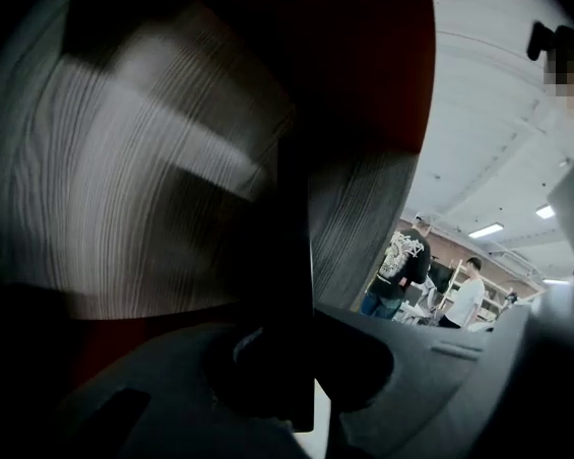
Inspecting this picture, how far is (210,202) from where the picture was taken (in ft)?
0.413

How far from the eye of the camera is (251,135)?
126 millimetres

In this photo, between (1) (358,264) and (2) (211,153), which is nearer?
(2) (211,153)

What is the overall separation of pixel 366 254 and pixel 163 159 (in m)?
0.185

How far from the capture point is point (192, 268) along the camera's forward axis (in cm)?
13.3

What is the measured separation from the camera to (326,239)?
0.529 feet

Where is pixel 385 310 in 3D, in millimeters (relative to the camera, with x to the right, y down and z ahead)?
(866, 721, 1117)

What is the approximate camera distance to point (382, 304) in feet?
3.765

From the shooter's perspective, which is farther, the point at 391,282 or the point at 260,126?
the point at 391,282

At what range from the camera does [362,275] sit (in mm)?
137

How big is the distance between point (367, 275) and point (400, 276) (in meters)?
1.356

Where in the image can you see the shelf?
[121, 175]

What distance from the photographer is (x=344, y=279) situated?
145mm

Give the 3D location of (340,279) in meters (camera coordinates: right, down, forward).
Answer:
(0.055, 0.052, 0.147)

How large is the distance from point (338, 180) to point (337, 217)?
43mm

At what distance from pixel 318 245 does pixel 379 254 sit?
64mm

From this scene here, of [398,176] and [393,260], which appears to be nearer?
[398,176]

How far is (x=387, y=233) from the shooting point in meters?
0.130
